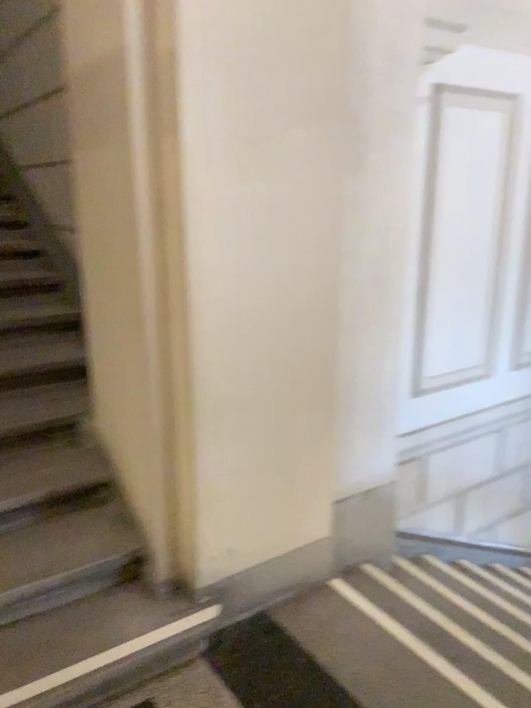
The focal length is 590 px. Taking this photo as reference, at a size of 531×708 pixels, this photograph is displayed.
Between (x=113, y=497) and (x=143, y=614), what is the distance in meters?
0.49

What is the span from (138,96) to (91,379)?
41.9 inches

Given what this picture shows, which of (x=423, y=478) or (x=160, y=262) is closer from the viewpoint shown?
(x=160, y=262)

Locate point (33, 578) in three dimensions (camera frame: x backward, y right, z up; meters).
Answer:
(-1.83, -0.72, -0.70)

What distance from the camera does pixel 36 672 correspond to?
1.65 metres

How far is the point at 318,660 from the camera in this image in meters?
1.86

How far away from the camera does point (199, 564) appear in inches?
75.7

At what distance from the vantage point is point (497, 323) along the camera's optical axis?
10.9 feet

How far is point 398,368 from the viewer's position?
2.59m

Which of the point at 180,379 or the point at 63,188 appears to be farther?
the point at 63,188

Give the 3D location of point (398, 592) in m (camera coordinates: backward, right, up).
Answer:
(-2.44, 0.54, -0.99)

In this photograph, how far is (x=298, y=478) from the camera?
6.84 ft

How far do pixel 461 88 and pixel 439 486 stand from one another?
2.08 m

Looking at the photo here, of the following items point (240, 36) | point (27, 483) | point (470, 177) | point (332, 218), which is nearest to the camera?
point (240, 36)

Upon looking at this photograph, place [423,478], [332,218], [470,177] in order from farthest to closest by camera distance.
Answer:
[423,478], [470,177], [332,218]

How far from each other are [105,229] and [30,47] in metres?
1.93

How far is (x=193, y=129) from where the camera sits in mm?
1589

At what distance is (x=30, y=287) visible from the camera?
3.16 meters

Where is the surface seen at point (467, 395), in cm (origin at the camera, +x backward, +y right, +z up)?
(-331, 112, -24)

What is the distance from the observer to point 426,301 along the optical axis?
2.94 metres

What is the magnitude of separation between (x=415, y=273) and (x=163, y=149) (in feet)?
5.24

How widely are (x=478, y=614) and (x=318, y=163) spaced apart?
1.94m

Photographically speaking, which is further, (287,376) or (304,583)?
(304,583)
